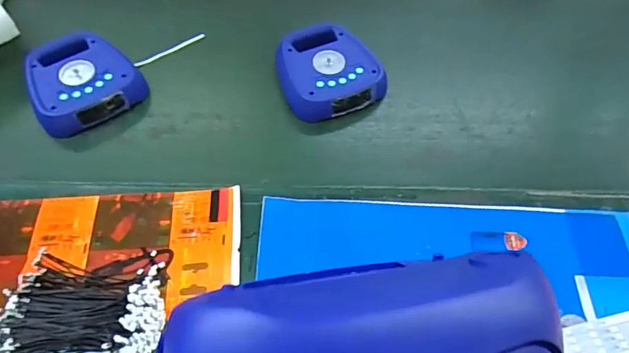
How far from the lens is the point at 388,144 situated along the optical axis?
0.64 meters

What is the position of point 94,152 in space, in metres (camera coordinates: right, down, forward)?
(-0.321, -0.035, 0.636)

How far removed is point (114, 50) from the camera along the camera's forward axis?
68.3cm

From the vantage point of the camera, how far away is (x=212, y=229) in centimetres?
57.4

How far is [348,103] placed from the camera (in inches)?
26.35

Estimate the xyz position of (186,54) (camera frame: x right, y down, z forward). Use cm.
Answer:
(-21.5, -20.5, 73.2)

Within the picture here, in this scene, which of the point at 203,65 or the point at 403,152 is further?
the point at 203,65

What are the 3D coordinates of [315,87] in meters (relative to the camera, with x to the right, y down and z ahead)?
(0.002, -0.136, 0.663)

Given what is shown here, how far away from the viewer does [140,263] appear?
54.7 cm

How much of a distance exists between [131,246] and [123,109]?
0.742 feet

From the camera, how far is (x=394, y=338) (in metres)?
0.16

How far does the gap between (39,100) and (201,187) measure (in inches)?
10.53

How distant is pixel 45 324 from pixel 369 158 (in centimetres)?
44.7

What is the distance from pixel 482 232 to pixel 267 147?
322mm

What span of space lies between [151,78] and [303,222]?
0.35m

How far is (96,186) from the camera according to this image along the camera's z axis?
603 mm

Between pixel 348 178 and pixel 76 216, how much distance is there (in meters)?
0.37

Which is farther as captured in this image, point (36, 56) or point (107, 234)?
point (36, 56)

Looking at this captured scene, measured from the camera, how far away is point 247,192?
1.960ft

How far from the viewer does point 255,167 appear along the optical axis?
2.027ft

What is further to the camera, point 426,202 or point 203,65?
point 203,65
